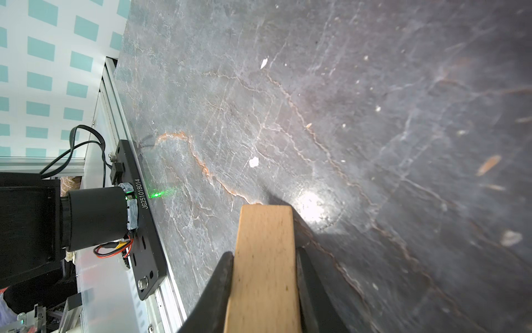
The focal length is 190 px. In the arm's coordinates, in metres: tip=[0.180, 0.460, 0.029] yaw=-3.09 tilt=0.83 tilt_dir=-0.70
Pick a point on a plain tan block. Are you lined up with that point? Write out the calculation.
Plain tan block: pixel (263, 305)
Going straight down, the gripper lands at: (278, 257)
Offset right in the picture ≈ 0.016 m, ignoring height (the point only appears left of the landing spot because of the viewpoint)
Offset up in the picture ≈ -0.002 m
Picture right, in the arm's axes = (cos(yaw), sin(yaw)) = (cos(-3.09), sin(-3.09)) = (-0.999, -0.052)
Picture up, in the arm's axes = (-sin(yaw), cos(yaw)) = (0.052, -0.999)
Move = offset right * picture right + offset up * picture up = 0.016 * (-0.999, -0.052) + (-0.002) * (0.052, -0.999) = (-0.016, 0.001) m
Target = tip + move = (0.180, 0.460) + (-0.016, 0.001) = (0.164, 0.461) m
Length of the move = sqrt((-0.016)^2 + 0.001^2) = 0.016 m
Lined up (within 0.02 m)? 0.016 < 0.02, so yes
